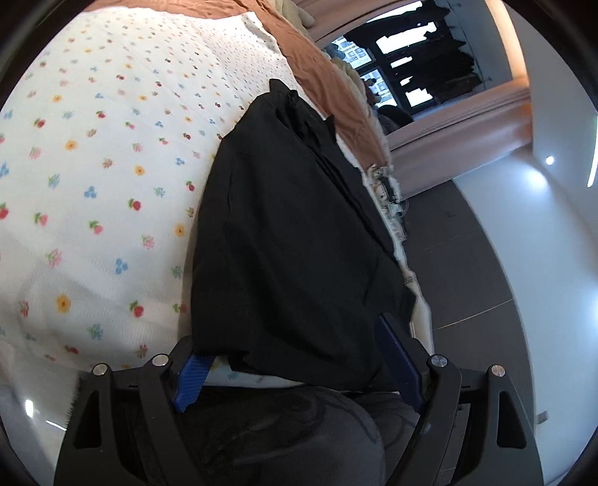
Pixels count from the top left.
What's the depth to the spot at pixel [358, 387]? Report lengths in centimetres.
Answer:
The depth of the spot at pixel [358, 387] is 20.3 centimetres.
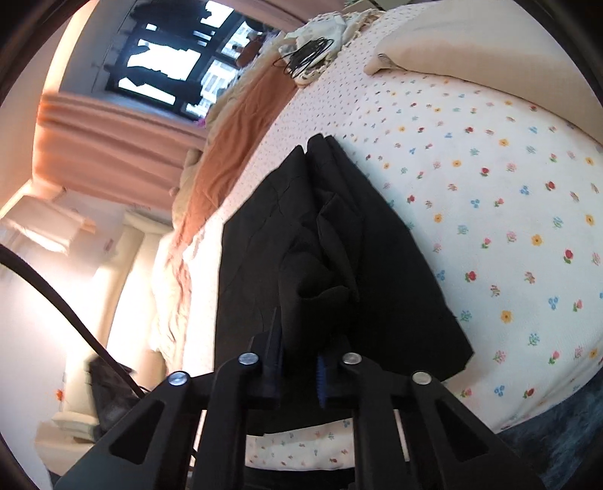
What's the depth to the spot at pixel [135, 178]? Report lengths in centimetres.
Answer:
The depth of the spot at pixel [135, 178] is 155.7 centimetres.
